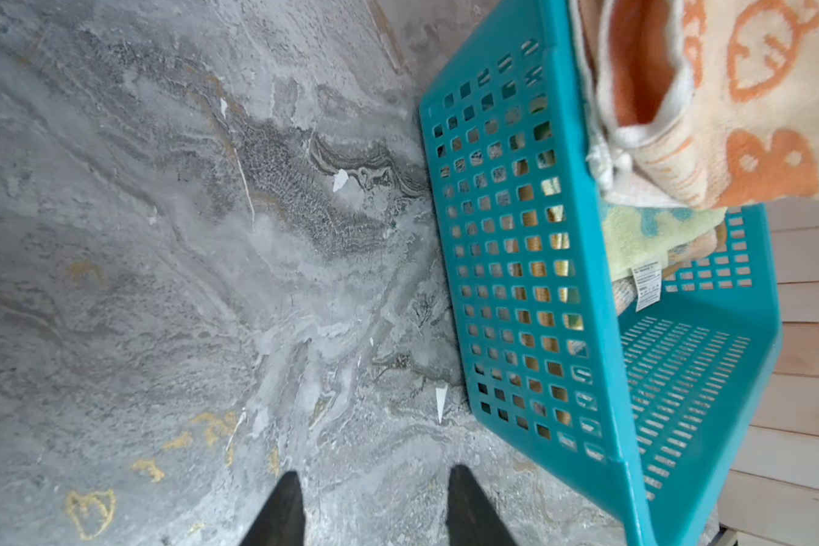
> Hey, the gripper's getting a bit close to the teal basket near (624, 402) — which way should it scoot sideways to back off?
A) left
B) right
A)
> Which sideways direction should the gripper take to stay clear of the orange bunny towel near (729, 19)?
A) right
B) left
B)
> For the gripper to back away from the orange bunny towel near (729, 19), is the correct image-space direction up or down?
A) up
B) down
B)
